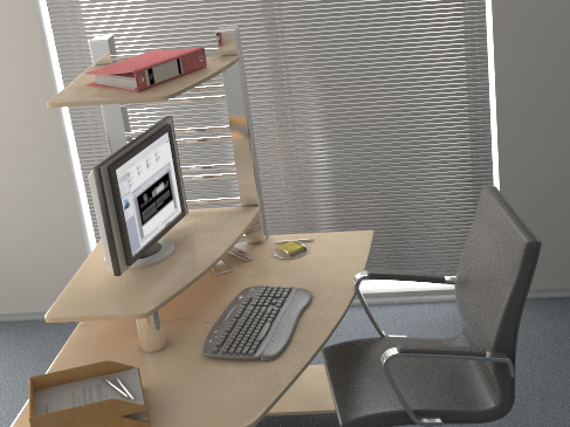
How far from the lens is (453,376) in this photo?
3.40 metres

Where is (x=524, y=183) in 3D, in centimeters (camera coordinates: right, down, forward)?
(109, -14, 467)

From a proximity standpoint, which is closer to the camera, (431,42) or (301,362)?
(301,362)

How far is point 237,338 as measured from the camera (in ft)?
10.8

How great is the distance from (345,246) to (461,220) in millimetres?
1141

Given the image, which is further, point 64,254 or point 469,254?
point 64,254

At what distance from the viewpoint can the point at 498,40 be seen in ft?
14.5

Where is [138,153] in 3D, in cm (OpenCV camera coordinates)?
(-48, -20, 347)

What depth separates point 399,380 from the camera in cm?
334

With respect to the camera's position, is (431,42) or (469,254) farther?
(431,42)

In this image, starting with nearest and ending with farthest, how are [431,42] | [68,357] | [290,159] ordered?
[68,357] → [431,42] → [290,159]

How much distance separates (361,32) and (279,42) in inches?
14.6

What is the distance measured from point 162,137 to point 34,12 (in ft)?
4.66

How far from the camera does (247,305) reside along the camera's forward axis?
3496 mm

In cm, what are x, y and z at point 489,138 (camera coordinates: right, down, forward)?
(93, -34, 468)

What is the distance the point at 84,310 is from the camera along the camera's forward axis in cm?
330

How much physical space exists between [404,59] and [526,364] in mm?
1437

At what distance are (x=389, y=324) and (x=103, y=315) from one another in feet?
6.13

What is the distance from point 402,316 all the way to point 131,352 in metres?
1.83

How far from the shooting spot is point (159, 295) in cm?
334

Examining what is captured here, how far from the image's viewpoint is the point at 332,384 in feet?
11.1

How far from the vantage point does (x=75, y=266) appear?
17.0 ft

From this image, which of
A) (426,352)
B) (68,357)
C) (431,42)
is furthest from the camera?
(431,42)
